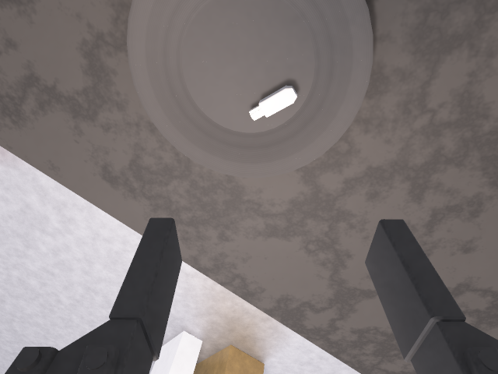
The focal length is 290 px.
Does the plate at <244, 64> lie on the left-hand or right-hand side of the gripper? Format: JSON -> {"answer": "left"}
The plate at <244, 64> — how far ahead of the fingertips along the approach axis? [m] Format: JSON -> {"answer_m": 0.254}
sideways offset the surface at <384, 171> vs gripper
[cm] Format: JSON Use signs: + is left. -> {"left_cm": -15.6}
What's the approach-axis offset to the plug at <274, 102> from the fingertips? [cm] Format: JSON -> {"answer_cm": 23.3}
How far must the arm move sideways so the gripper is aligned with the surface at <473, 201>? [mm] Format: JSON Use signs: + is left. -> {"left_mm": -268}
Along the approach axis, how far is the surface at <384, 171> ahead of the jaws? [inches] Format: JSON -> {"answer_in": 9.0}
